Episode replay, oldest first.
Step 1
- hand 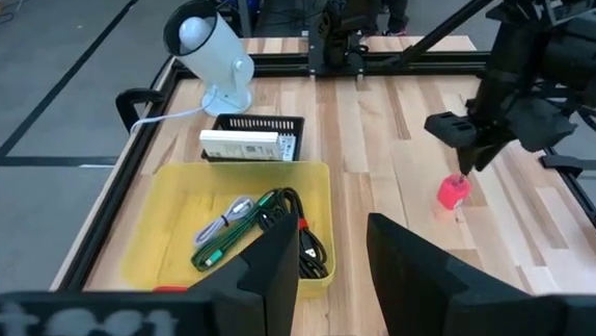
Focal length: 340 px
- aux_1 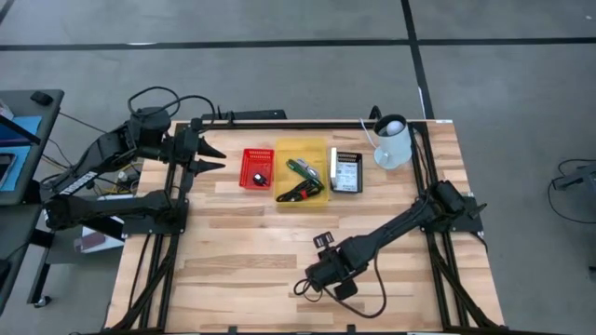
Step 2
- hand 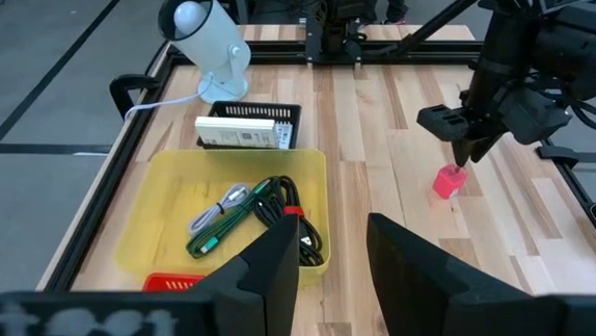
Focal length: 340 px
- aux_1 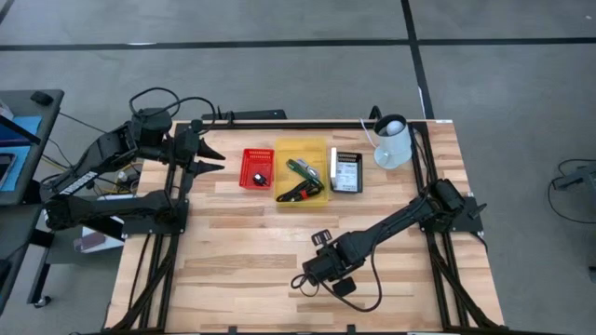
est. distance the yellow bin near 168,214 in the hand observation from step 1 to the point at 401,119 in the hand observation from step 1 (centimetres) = 46.9
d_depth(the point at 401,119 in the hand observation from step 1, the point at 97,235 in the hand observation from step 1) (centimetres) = 19.0
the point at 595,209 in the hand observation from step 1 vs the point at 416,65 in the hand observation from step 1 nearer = point at 595,209 in the hand observation from step 1
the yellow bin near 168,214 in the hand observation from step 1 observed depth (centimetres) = 51.8
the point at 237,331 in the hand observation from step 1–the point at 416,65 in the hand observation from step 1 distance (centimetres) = 85.3
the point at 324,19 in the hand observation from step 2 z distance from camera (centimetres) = 72.0
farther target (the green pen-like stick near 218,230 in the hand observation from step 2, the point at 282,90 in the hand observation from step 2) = point at 282,90 in the hand observation from step 2
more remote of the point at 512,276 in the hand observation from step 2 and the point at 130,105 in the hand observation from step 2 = point at 130,105 in the hand observation from step 2
